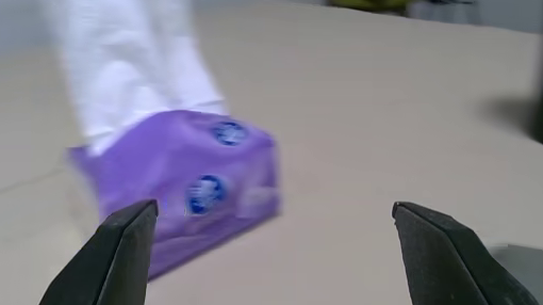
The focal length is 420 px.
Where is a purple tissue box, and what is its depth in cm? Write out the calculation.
Position in the image: (208, 169)
Edges: (155, 116), (219, 242)
Size in pixels = √((219 − 155)² + (242 − 116)²) = 141 px
True size ≈ 9.0 cm
Distance from the camera = focal length × true size ÷ size in pixels = 420 × 9.0 ÷ 141 = 26.8 cm
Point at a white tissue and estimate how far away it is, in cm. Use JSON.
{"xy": [120, 19], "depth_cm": 24.8}
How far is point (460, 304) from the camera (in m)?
0.083
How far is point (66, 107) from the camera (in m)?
0.541
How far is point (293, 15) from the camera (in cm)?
91.5
